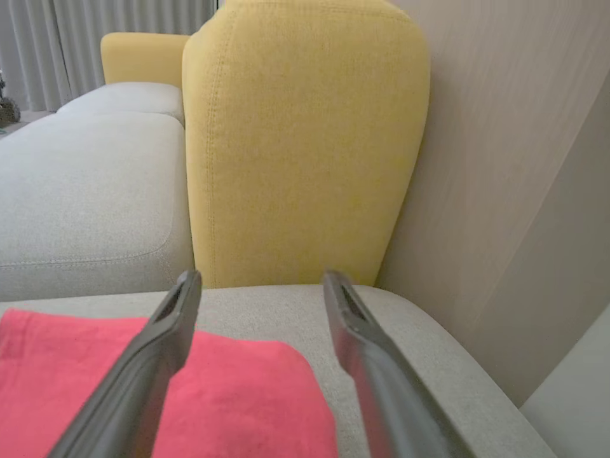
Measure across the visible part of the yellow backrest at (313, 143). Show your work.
Physical size ≈ 30.2 cm
Opposite edges: (186, 143), (419, 143)
Size in the image = 419 - 186 = 233 px
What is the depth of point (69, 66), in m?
2.855
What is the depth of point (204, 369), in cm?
17.9
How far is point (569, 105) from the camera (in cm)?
26.1
